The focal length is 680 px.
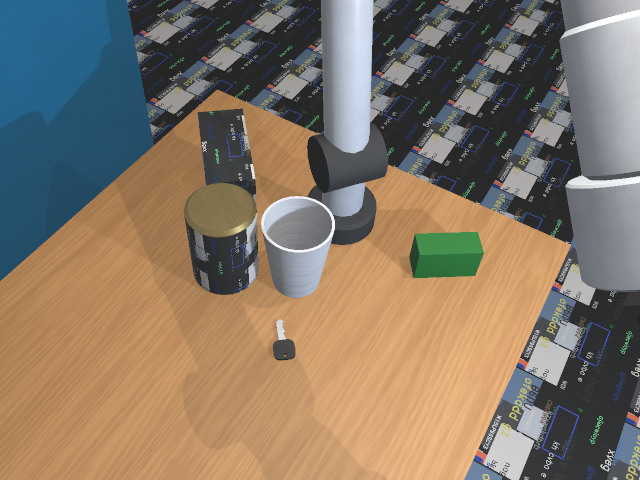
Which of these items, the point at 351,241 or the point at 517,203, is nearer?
the point at 351,241

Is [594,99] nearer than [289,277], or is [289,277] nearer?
[594,99]

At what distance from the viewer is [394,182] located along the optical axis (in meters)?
0.880

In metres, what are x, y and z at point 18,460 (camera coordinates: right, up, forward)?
(-0.280, -0.205, 0.628)

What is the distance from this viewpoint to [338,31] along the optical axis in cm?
63.4

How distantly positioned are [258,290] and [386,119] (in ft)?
3.989

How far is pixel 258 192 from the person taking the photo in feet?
2.811

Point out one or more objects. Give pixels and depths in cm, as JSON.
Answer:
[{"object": "cup", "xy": [297, 233], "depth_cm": 75.8}, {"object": "box", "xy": [226, 149], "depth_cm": 79.7}]

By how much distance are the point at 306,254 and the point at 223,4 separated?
173.7cm

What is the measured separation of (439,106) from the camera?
76.05 inches

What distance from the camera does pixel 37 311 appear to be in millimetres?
730

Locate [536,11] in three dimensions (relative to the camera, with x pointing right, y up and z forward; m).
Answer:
(0.727, 0.768, 2.273)

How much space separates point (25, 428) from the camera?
647mm

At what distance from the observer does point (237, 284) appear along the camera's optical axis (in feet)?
2.432

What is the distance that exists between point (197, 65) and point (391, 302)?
143.4cm

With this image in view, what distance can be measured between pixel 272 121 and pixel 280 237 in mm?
252

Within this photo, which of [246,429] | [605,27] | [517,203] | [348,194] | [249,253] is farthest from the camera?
[517,203]

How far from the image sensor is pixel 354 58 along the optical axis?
0.650 metres
